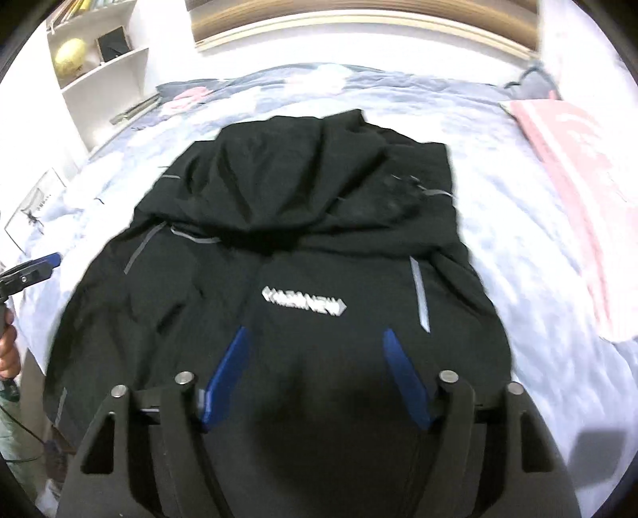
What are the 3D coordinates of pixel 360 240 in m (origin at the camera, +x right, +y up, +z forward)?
(0.043, 0.027, 0.245)

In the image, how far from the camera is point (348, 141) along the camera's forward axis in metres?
0.270

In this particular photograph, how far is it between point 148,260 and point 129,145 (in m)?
0.707

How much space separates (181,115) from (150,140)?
19.1cm

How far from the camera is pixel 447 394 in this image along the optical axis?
0.062 meters

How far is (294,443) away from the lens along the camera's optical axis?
0.487 ft

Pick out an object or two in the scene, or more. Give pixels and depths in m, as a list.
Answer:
- white chest logo (304,305): 0.217 m

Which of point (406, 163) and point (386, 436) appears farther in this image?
point (406, 163)

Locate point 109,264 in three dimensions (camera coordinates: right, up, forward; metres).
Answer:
(-0.303, 0.002, 0.262)

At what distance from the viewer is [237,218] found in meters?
0.230

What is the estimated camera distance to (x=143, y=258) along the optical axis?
10.71 inches

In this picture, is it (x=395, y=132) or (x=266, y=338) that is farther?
(x=395, y=132)

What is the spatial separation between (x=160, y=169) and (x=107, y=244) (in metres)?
0.247

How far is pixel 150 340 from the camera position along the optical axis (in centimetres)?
20.3

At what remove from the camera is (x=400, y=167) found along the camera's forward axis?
0.282 m

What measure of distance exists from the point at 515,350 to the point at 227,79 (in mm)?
1255

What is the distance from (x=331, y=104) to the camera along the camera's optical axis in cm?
53.4

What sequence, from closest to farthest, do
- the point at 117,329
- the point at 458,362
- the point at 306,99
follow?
the point at 458,362 < the point at 117,329 < the point at 306,99
